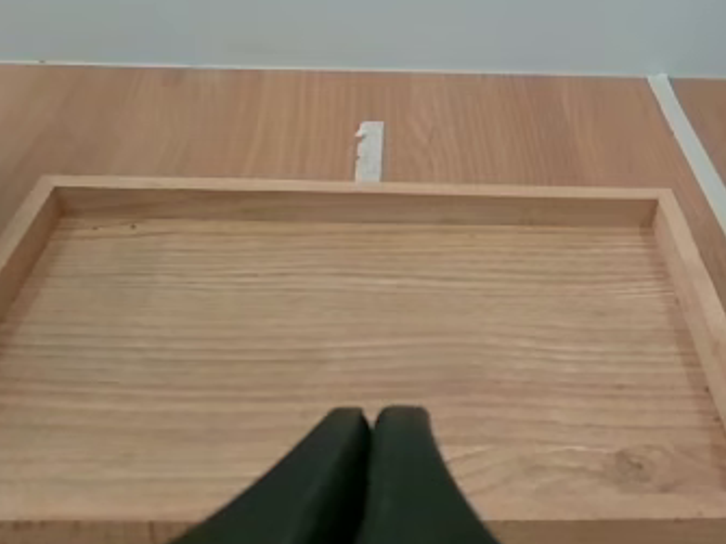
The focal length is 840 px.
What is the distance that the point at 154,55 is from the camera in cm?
48.3

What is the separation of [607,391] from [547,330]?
3.4cm

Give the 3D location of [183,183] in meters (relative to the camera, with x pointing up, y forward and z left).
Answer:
(0.037, 0.351, 0.072)

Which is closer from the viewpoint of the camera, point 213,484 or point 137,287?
point 213,484

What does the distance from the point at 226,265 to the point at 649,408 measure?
0.166 metres

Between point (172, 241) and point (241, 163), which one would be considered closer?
point (172, 241)

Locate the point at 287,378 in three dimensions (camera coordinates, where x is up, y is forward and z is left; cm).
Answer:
(-3.5, 28.7, 2.4)

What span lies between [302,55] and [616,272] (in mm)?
237

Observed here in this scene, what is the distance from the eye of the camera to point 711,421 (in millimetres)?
265

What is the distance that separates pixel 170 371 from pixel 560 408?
0.425ft

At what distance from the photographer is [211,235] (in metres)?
0.348

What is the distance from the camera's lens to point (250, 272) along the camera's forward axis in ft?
1.080

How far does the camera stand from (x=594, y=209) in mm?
341

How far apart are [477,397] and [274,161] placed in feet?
0.584

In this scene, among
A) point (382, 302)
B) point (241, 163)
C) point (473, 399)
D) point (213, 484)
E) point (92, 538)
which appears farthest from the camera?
point (241, 163)

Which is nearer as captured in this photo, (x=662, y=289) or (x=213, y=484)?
(x=213, y=484)

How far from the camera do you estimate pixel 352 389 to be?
0.283 metres

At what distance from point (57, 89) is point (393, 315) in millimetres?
260

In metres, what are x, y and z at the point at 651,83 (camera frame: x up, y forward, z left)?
(0.109, 0.464, -0.166)

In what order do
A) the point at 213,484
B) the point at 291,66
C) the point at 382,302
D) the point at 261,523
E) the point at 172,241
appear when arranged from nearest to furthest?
1. the point at 261,523
2. the point at 213,484
3. the point at 382,302
4. the point at 172,241
5. the point at 291,66

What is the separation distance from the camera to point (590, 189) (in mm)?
341

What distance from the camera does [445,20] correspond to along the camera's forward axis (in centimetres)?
45.9

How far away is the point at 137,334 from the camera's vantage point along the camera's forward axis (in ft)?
1.001
